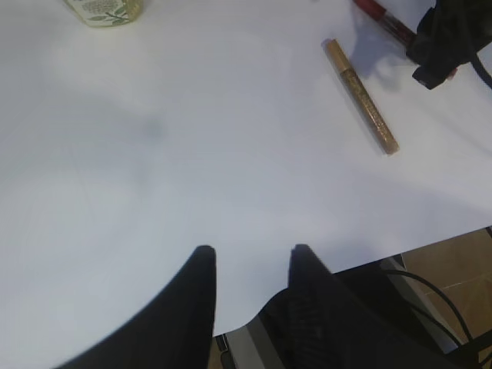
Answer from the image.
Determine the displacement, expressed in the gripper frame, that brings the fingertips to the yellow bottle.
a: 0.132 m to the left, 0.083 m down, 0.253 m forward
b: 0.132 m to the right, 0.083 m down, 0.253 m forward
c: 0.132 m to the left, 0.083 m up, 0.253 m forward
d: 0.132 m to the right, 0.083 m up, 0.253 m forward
c

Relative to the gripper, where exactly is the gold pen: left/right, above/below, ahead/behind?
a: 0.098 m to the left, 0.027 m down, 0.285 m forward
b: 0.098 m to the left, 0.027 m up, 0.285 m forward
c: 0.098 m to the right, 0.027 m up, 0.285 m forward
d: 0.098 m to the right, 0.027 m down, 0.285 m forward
c

